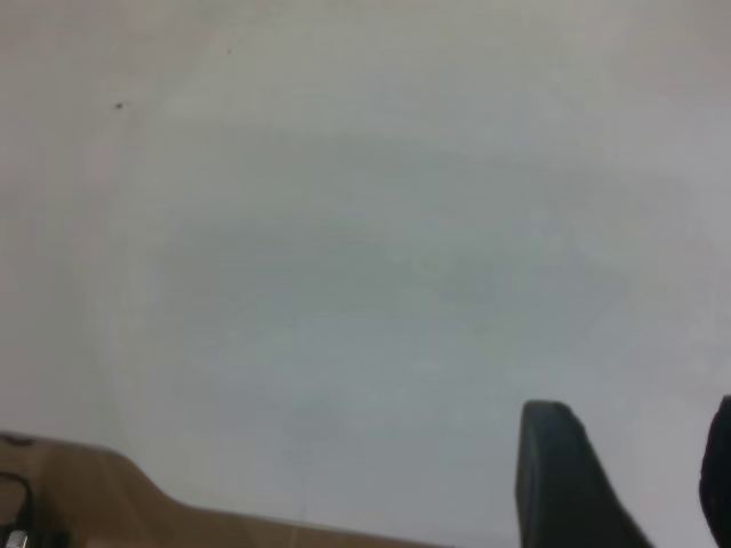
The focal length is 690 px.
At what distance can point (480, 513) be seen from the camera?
0.402 m

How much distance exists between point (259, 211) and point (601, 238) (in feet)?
0.769

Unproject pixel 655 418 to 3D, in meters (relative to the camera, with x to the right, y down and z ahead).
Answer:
(0.178, 0.084, 0.423)

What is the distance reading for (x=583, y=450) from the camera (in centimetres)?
10.6

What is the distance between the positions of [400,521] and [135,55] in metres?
0.395

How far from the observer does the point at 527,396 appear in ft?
1.408

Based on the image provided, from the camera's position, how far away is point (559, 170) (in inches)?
19.49

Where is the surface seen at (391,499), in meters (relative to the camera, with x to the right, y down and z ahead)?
(0.019, 0.128, 0.406)

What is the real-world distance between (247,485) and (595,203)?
0.297 meters

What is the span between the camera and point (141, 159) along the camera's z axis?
0.504m

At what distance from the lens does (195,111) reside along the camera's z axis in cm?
52.0

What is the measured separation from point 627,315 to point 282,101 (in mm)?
288

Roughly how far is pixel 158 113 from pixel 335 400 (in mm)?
256

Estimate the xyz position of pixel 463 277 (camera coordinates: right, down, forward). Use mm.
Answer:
(69, -1, 462)

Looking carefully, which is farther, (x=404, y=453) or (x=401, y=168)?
(x=401, y=168)

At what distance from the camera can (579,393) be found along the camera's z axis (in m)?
0.429

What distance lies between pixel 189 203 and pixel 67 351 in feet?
0.414

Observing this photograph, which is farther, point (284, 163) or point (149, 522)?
point (284, 163)

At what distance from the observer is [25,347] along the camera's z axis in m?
0.448

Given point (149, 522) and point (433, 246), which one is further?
point (433, 246)

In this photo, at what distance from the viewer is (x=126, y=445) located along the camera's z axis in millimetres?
421
